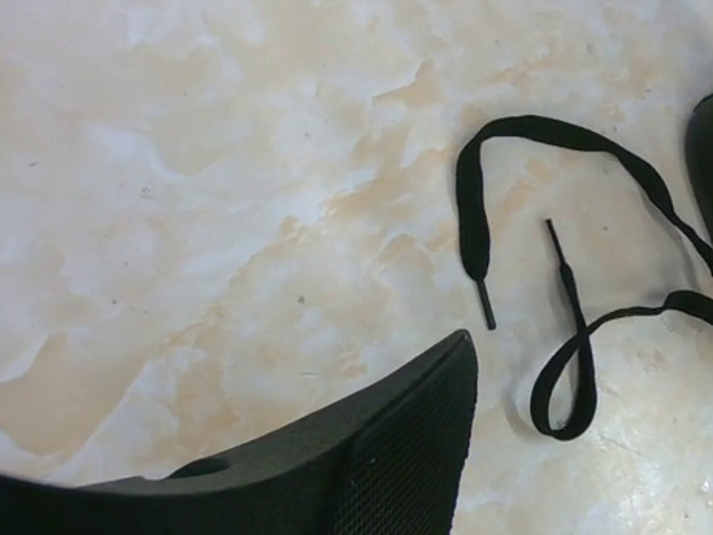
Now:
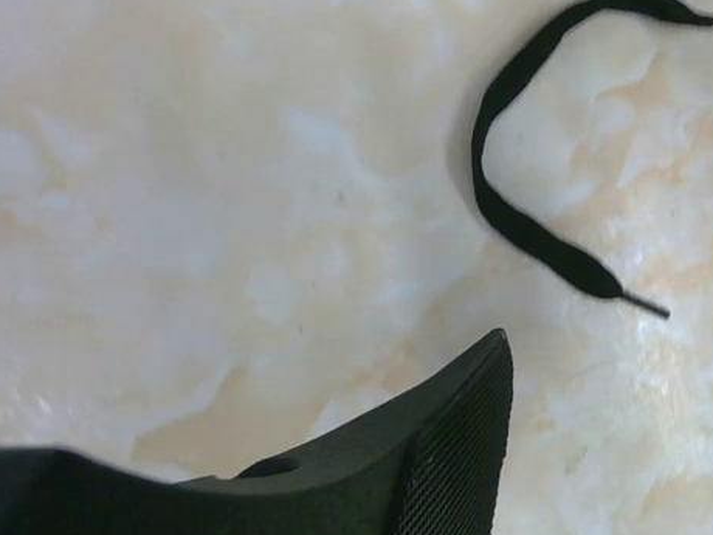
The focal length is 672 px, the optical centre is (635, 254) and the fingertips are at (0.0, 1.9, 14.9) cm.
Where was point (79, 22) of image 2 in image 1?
out of view
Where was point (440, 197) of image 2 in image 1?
[238, 187]
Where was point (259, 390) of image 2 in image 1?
[76, 355]
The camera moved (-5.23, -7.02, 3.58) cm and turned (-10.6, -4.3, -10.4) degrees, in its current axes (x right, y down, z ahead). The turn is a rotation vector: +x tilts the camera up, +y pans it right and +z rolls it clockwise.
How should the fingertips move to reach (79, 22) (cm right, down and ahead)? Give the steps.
Same point in image 1: out of view, so can't triangulate
Estimated depth ≈ 15.3 cm
Right of the camera ≈ -12.8 cm
Down from the camera ≈ -5.4 cm
From the fingertips = (right, down, depth) - fingertips = (-12.8, -5.4, 15.3) - (0.0, 1.9, 14.9) = (-12.8, -7.3, 0.4) cm
Would closing now pinch that exact spot? no
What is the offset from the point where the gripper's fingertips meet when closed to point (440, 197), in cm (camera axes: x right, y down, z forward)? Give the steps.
Same point in image 1: (238, 187)
Lens distortion: small
With the camera's turn undone = (238, 187) rotated by (10.6, 4.3, 10.4) degrees = (317, -4)
Shift in y = -4 - 197 = -201 px
Pixels from centre = -4 - 254 = -258 px
Depth = (focal length × move down - pixels from centre × move ahead) / shift = (672 × (-7.02) - (-258) × 3.58) / (-201) = (-4717.44 - (-923.64)) / (-201) = -3793.8 / (-201) = 18.9 cm
Right of the camera = (x - centre x) × depth / focal length = (440 - 635) × 18.9 / 672 = -5.5 cm
Down from the camera = (y - centre y) × depth / focal length = (197 - 254) × 18.9 / 672 = -1.6 cm
From the fingertips = (right, down, depth) - fingertips = (-5.5, -1.6, 18.9) - (0.0, 1.9, 14.9) = (-5.5, -3.5, 4.0) cm
Would closing now pinch that exact spot? no
